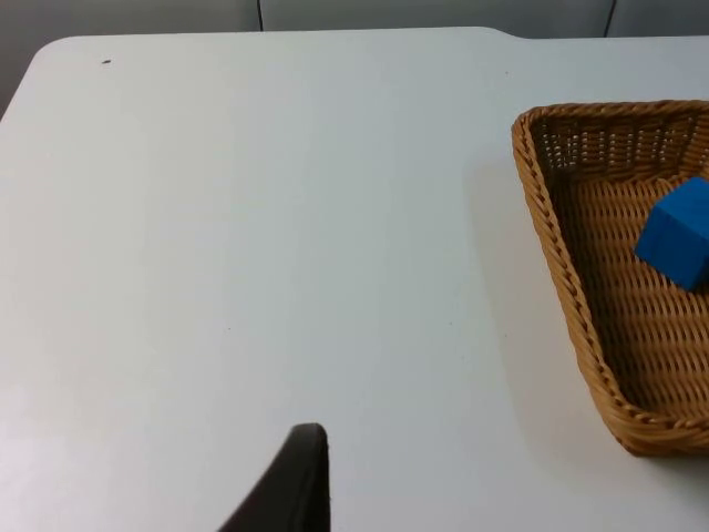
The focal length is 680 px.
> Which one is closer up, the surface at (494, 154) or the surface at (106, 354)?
The surface at (106, 354)
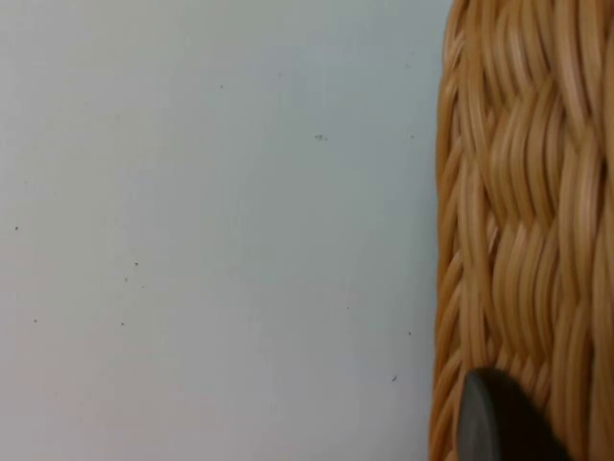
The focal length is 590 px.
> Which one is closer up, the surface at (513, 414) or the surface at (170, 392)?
The surface at (513, 414)
